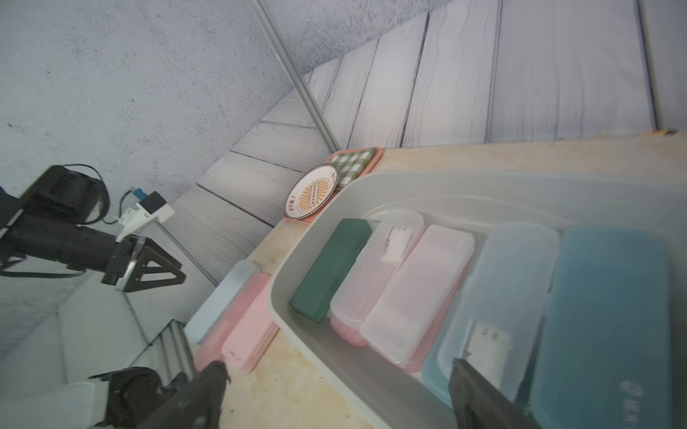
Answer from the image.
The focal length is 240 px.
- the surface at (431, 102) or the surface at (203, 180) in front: The surface at (431, 102)
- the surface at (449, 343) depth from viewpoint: 262 millimetres
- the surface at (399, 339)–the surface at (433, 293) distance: 67 millimetres
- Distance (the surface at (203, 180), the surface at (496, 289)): 775 millimetres
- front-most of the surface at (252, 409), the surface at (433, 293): The surface at (433, 293)
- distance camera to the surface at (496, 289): 274 millimetres
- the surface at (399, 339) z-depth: 287 millimetres
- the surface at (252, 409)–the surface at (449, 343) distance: 312 millimetres
